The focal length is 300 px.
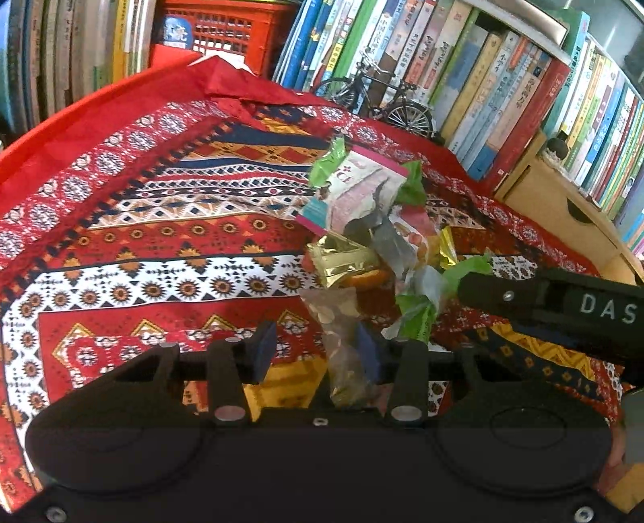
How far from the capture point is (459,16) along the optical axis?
0.256 m

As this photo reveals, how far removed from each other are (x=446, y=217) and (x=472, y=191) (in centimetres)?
9.8

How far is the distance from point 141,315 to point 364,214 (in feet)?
0.509

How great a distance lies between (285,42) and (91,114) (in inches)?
10.42

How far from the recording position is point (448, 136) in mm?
392

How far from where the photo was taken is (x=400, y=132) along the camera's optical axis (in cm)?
35.9

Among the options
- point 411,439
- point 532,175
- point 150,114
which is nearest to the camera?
point 411,439

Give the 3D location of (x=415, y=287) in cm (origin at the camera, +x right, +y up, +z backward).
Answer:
(5.9, -2.2, -17.9)

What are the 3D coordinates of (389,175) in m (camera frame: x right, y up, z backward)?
(0.051, 0.056, -0.210)

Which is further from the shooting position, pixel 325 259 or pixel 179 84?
pixel 179 84

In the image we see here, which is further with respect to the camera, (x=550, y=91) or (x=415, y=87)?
(x=415, y=87)

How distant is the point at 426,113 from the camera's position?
0.349 meters

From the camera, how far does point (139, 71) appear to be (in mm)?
340

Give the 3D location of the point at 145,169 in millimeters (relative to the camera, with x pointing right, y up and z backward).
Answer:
(-152, 73, -223)

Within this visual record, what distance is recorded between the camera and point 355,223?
0.198m

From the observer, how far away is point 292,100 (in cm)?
33.4

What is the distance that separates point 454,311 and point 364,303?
0.270ft

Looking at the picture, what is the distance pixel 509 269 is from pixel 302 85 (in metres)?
0.350

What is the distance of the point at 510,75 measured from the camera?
28.1 cm

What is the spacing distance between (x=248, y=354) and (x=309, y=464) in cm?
5.1

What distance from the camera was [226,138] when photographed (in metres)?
0.280

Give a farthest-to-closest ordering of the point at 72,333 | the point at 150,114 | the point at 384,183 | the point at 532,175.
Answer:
the point at 532,175, the point at 150,114, the point at 384,183, the point at 72,333

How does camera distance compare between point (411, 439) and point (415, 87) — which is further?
point (415, 87)
